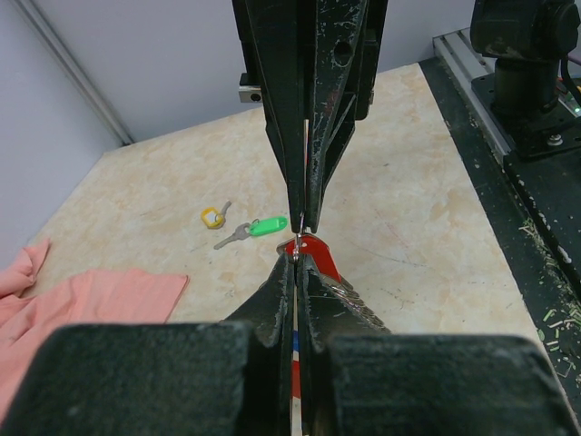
- depth reading for the spot at (557, 39): 12.9 inches
- more distant of the spot at (93, 292) / the spot at (32, 216): the spot at (32, 216)
- the spot at (115, 221) z distance from camera: 22.5 inches
- the spot at (31, 209) observed depth: 24.9 inches
- distance from camera to the spot at (452, 285): 11.9 inches
- the spot at (100, 80) distance from viewpoint: 30.5 inches
